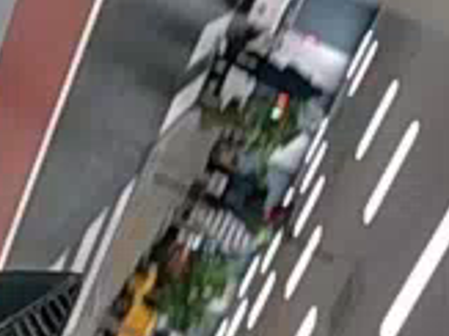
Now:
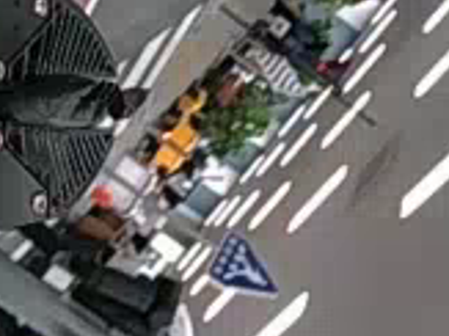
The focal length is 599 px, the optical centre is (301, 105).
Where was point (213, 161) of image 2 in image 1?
out of view
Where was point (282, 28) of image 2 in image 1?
[220, 185]
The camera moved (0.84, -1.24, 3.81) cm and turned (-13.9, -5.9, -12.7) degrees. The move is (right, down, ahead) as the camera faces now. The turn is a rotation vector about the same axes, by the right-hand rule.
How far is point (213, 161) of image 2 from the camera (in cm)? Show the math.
Same point in image 1: out of view, so can't triangulate
Depth ~ 1149.9 cm
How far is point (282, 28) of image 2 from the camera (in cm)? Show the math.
Same point in image 1: (220, 185)
Lens distortion: small
With the camera's turn undone = (220, 185) rotated by (13.9, 5.9, 12.7) degrees = (283, 27)
Parallax in x = 283 - 282 = 1 px, too small to triangulate
Depth ~ 1264.1 cm
